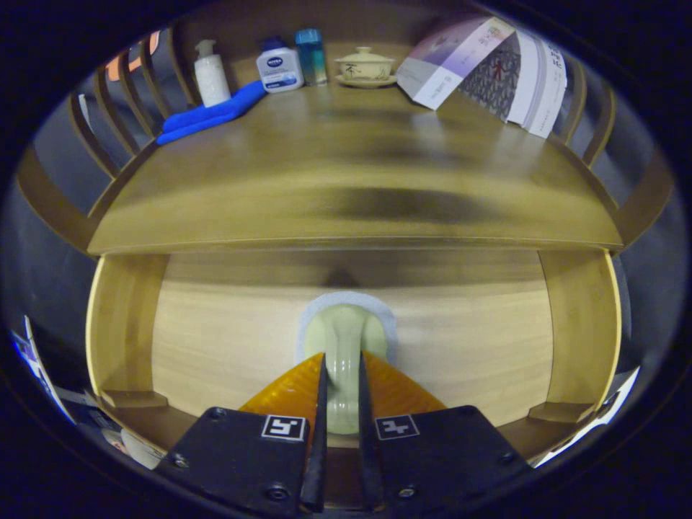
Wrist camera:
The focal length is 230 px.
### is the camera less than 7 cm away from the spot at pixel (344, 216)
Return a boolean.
false

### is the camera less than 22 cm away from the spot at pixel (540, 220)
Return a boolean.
true

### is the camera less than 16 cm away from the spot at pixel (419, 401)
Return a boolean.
true

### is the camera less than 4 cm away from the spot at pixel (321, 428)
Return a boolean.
false

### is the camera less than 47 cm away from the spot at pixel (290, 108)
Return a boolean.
true

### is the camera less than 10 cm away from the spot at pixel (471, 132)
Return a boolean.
false

